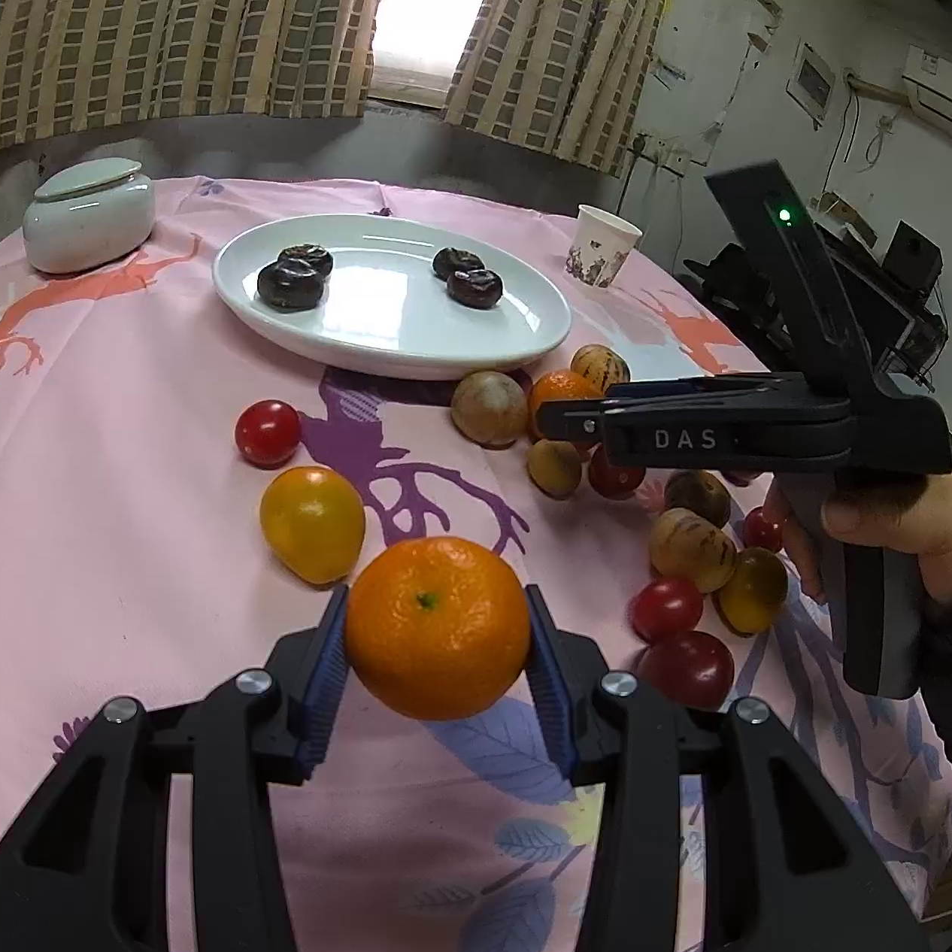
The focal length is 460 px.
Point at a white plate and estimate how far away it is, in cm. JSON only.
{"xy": [386, 317], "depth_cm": 30.0}
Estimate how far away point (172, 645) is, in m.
0.133
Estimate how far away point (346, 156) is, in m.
0.844
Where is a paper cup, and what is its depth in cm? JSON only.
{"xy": [604, 242], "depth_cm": 39.8}
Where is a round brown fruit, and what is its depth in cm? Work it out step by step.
Location: (486, 401)
Edges: (489, 371), (489, 446)
Span in pixels = 446 - 371 = 75 px
Actual span ≈ 3.8 cm
Depth = focal length · actual span / span in pixels = 460 · 3.8 / 75 = 23.3 cm
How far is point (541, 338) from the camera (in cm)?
29.9
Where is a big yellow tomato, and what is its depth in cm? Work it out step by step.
Location: (311, 513)
Edges: (278, 558), (351, 485)
Span in pixels = √((351 - 278)² + (558 - 485)²) = 103 px
Actual span ≈ 3.7 cm
Depth = focal length · actual span / span in pixels = 460 · 3.7 / 103 = 16.5 cm
